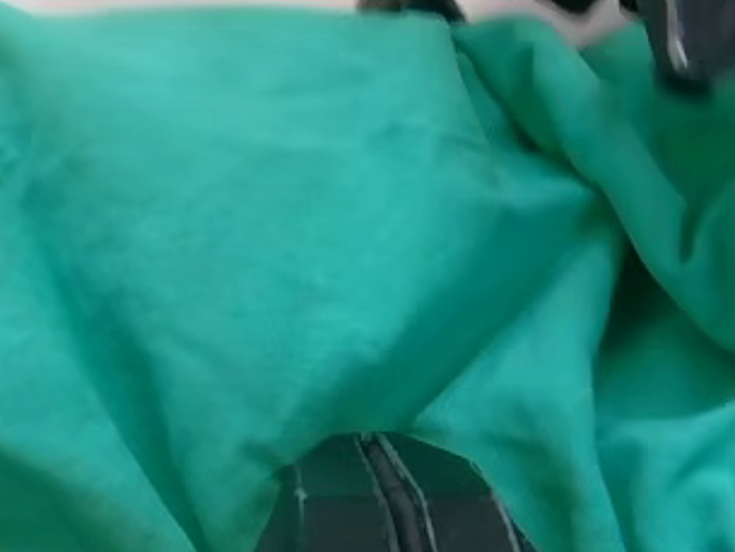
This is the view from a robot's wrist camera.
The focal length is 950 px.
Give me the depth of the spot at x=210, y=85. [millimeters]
120 millimeters
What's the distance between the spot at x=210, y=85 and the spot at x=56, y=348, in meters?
0.042 meters
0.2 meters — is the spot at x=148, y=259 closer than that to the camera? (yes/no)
Yes
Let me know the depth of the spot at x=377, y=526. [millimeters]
72 millimeters
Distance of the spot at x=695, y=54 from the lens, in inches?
4.3 inches
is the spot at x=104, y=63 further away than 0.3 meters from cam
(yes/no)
No
